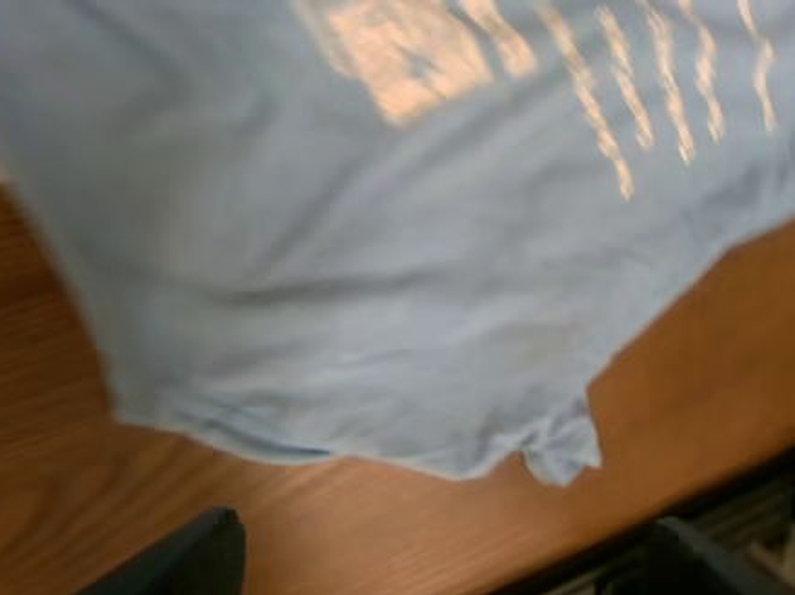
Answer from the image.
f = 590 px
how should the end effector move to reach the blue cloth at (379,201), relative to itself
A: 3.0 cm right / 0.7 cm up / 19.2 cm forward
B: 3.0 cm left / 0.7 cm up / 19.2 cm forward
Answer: B
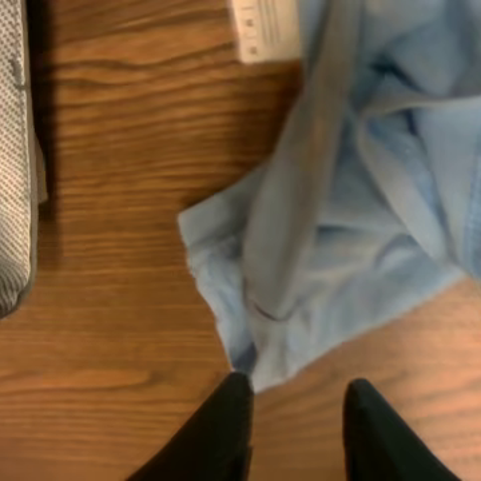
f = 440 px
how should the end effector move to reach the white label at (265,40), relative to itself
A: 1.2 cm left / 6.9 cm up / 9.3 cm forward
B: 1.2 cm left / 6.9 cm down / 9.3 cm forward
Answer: A
